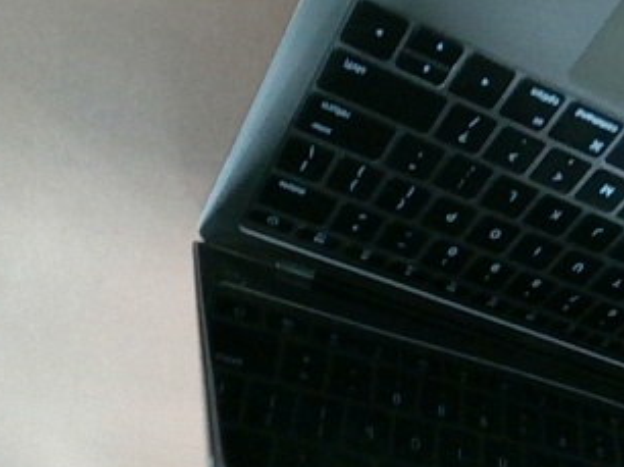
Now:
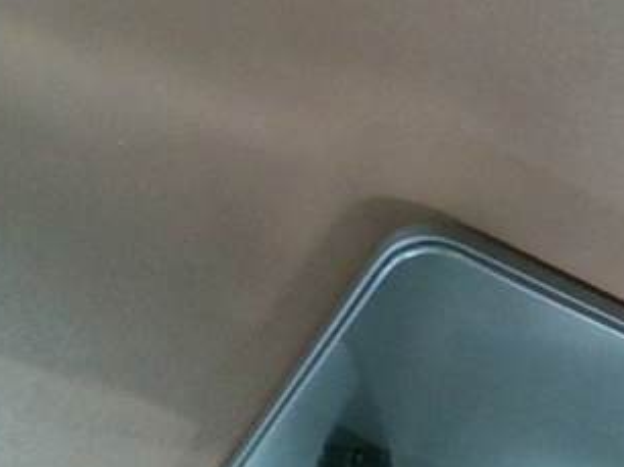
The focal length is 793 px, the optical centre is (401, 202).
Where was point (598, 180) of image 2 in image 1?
out of view
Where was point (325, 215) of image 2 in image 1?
out of view
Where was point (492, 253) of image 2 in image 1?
out of view
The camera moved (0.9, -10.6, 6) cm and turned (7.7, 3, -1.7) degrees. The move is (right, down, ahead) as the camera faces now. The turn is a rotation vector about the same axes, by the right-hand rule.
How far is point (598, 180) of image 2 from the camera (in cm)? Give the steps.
In image 1: out of view, so can't triangulate
Estimated depth ≈ 13.4 cm
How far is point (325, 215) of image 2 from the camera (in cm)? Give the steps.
In image 1: out of view, so can't triangulate
Estimated depth ≈ 13.7 cm
